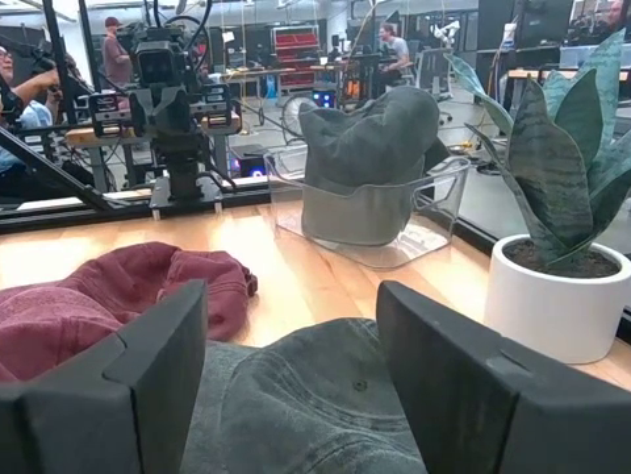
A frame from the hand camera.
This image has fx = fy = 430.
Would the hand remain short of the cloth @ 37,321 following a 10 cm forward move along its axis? yes
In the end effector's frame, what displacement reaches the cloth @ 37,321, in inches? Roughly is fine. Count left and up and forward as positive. [6, -4, 6]
